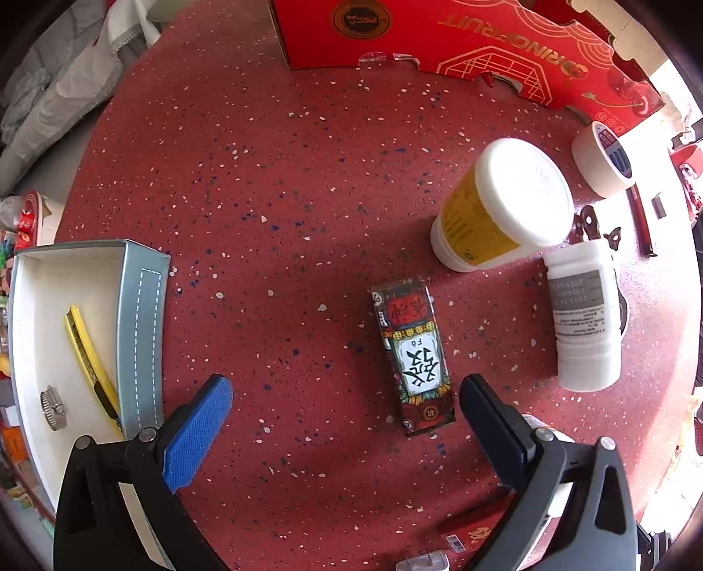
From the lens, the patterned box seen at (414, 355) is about eleven centimetres away.
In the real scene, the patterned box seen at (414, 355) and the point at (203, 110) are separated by nineteen centimetres, point to point.
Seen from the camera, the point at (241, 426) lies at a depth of thirteen centimetres.
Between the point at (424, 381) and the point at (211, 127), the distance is eighteen centimetres.
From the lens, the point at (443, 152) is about twelve centimetres away.
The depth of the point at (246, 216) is thirteen centimetres.
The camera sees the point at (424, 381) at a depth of eleven centimetres.
